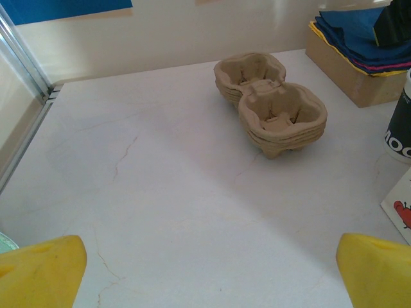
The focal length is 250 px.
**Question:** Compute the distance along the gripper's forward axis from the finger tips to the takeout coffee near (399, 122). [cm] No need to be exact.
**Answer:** Approximately 23 cm.

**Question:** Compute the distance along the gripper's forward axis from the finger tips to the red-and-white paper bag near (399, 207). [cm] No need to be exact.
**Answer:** Approximately 15 cm.

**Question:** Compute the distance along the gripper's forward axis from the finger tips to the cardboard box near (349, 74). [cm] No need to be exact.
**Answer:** Approximately 36 cm.

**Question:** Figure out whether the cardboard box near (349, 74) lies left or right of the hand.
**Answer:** Right.

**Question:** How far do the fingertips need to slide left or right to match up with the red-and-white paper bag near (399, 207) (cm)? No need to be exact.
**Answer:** Right: 21 cm.

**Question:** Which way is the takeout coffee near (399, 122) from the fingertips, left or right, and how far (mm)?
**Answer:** Right: 238 mm.

